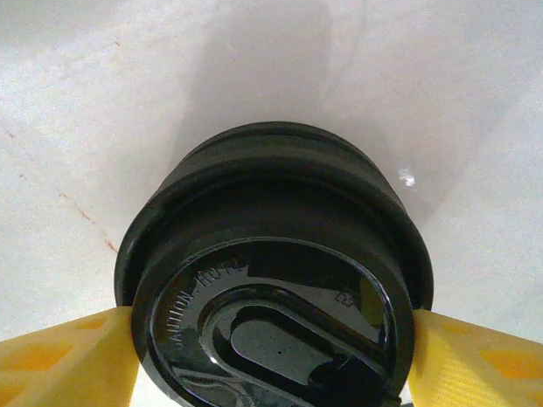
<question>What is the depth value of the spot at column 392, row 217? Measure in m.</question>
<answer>Somewhere near 0.085 m.</answer>
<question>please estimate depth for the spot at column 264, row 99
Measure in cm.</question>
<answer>Somewhere near 10.5 cm.</answer>
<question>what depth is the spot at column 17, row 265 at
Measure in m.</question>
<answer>Maybe 0.133 m.</answer>
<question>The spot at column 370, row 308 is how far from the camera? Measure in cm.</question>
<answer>Around 8.1 cm.</answer>
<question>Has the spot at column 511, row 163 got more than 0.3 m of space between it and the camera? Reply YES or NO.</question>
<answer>NO</answer>
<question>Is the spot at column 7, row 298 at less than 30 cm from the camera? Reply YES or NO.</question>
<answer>YES</answer>
